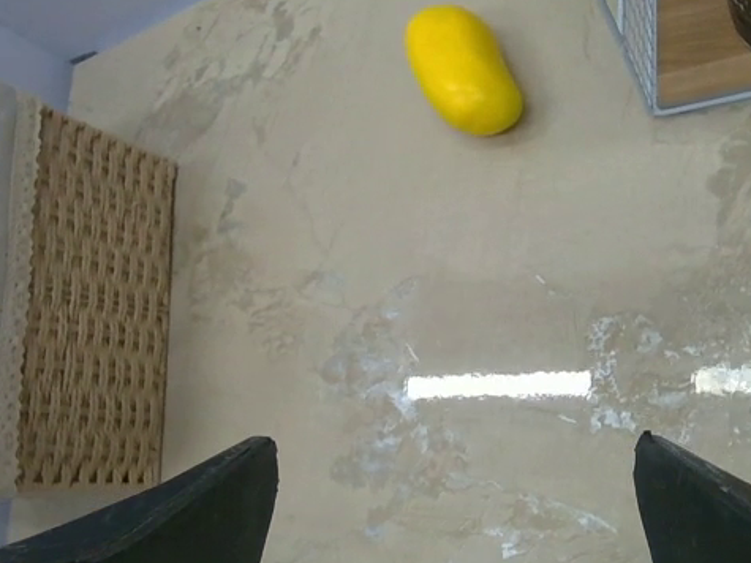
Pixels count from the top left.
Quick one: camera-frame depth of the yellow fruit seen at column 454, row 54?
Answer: Roughly 0.435 m
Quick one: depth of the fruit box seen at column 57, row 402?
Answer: Roughly 0.527 m
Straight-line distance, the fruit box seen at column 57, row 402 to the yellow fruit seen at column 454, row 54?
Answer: Roughly 0.432 m
